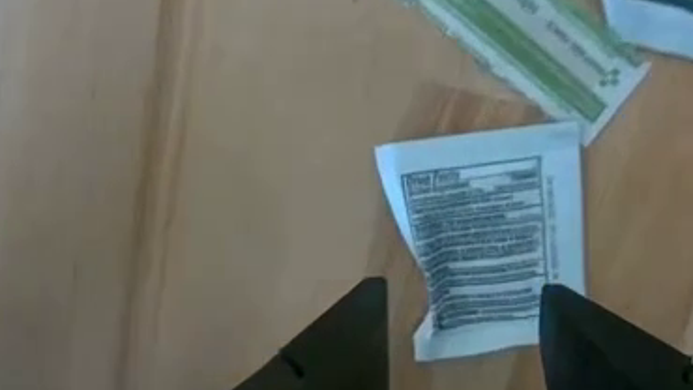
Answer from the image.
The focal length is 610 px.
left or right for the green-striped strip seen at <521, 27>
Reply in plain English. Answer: Right, that's it.
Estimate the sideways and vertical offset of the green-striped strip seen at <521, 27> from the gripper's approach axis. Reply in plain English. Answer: Shift 14 millimetres to the right and 45 millimetres up.
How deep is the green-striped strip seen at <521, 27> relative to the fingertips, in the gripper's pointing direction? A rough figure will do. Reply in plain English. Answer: 49 millimetres in the pointing direction.
